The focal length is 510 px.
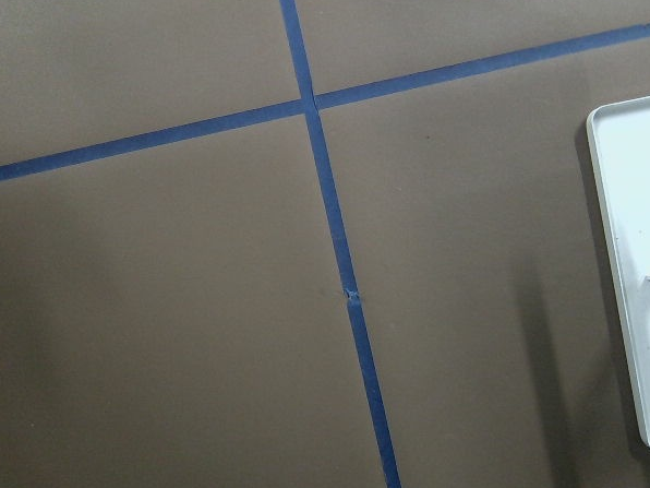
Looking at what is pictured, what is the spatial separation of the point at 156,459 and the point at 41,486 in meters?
0.083

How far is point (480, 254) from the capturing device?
347 millimetres

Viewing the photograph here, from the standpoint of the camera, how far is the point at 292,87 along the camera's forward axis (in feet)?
1.130

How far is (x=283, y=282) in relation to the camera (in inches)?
13.72

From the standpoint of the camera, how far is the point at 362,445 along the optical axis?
0.351 metres

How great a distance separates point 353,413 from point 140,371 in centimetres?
15.0

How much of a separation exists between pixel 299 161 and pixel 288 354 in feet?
0.435

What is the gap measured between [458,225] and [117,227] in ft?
0.765

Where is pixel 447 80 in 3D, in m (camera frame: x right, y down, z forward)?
(0.083, -0.111, 0.343)

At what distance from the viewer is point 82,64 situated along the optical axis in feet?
1.133

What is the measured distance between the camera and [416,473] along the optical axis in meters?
0.351

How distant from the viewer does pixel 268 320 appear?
1.146ft

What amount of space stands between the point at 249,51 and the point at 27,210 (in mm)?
185

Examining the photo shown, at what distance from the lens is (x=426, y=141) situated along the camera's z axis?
0.345 meters

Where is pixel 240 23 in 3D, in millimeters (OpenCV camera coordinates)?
(-57, -148, 343)

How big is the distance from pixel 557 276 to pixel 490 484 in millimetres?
152

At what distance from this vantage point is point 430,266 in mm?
347

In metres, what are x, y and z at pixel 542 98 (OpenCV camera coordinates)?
(0.148, -0.098, 0.343)
